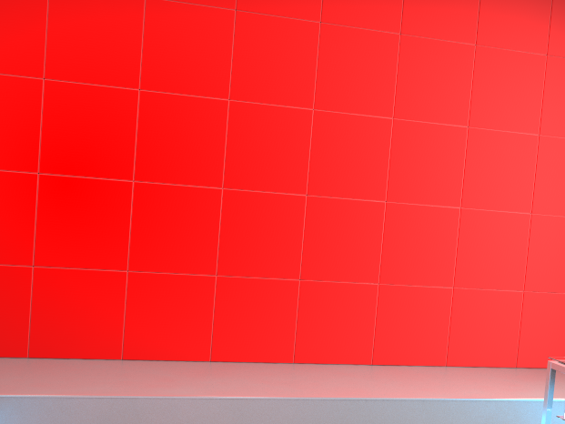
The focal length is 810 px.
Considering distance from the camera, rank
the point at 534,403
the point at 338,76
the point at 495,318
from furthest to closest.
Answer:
1. the point at 495,318
2. the point at 338,76
3. the point at 534,403

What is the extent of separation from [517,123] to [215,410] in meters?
2.66

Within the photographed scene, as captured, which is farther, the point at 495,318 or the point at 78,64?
the point at 495,318

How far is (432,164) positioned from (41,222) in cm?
231

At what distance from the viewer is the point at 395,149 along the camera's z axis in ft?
16.0

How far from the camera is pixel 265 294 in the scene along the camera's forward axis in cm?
469

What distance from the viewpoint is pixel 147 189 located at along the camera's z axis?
450 centimetres

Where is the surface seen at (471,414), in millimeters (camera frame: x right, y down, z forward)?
(996, 1065, 4179)

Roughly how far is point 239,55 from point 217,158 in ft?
1.94

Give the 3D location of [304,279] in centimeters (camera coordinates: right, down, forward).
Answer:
(13, 40, 475)

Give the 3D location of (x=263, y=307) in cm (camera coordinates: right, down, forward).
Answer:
(-11, 56, 469)

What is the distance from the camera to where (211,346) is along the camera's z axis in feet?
15.2

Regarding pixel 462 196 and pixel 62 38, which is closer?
pixel 62 38

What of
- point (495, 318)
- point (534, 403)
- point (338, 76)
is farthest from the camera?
point (495, 318)

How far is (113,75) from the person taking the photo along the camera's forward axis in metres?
4.43

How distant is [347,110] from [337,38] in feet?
1.36

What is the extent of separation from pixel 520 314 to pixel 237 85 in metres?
2.31

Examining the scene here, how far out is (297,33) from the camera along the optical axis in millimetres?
4686

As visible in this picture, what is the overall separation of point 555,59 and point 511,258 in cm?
129

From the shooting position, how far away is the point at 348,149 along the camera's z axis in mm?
4794

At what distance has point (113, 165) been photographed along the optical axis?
175 inches

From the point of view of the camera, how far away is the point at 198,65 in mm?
4549

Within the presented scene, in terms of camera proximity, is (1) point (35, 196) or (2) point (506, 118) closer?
(1) point (35, 196)
